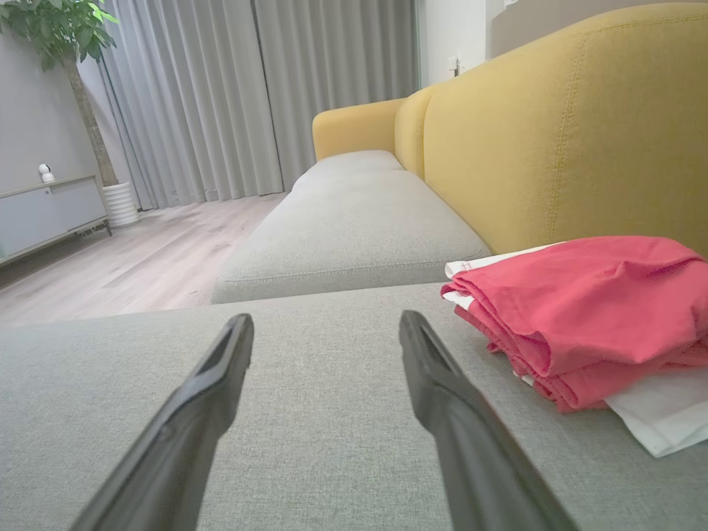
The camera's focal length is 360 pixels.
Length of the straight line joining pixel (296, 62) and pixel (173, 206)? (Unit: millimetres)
~2006 millimetres.
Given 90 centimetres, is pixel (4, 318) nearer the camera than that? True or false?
False.
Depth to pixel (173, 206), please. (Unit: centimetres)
~401.9 centimetres.
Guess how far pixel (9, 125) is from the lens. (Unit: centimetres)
~243.6 centimetres.
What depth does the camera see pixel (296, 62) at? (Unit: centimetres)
~355.5 centimetres.
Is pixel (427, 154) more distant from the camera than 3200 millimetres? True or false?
False.
